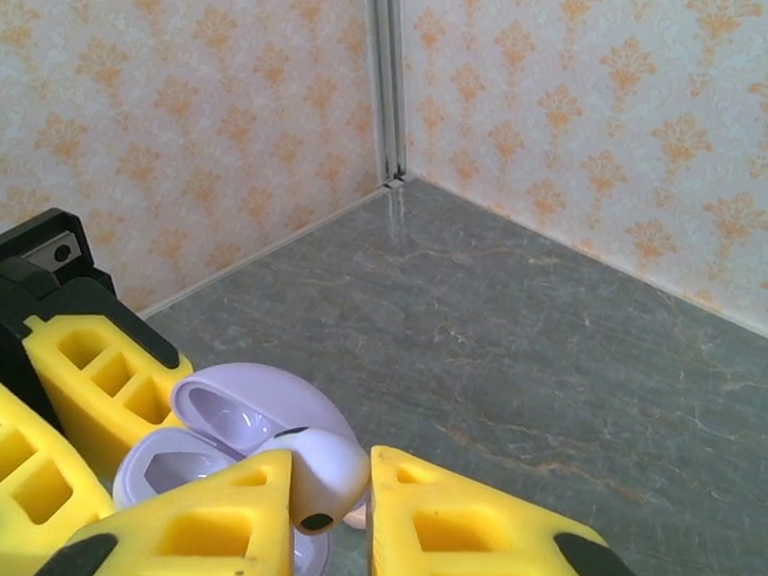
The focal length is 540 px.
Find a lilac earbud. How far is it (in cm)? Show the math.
Position in the image: (329, 466)
Endpoints: (294, 428), (345, 515)
Size in pixels = sqrt((345 - 294)^2 + (515 - 428)^2) = 101 px
Physical size ≈ 1.6 cm
Distance from the camera = focal length * physical size / size in pixels = 540 * 1.6 / 101 = 8.6 cm
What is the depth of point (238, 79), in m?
0.713
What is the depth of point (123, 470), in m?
0.111
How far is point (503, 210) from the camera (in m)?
0.785
